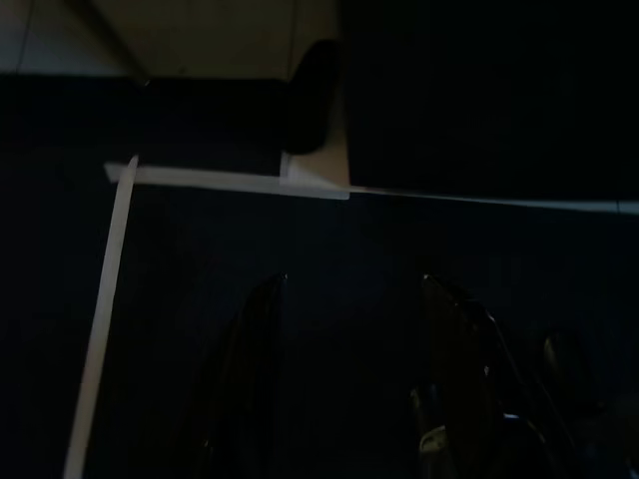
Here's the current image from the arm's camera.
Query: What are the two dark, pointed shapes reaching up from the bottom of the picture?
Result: Probably the gripper's fingers
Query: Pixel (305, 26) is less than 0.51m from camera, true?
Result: Nope.
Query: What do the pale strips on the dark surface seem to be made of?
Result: They look like strips of tape, perhaps masking tape.
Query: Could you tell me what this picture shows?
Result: It is a very dim view of a dark surface marked with pale strips, with two dark gripper fingers reaching in from the bottom and a lighter tiled area at the top left.
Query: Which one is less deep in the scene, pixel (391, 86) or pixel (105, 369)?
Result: Pixel (391, 86).
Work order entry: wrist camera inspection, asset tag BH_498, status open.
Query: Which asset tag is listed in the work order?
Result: BH_498
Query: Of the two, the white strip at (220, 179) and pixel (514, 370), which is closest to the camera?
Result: Pixel (514, 370).
